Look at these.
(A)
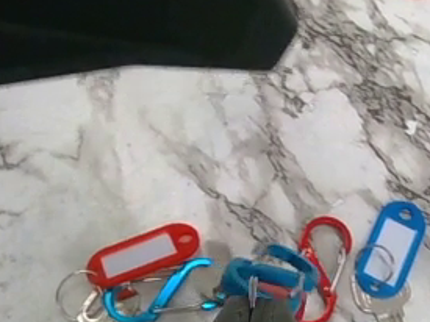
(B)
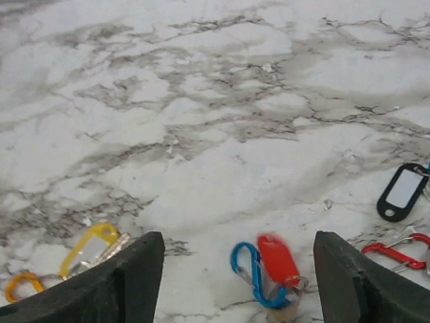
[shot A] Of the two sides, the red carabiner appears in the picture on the right.
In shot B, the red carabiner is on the right.
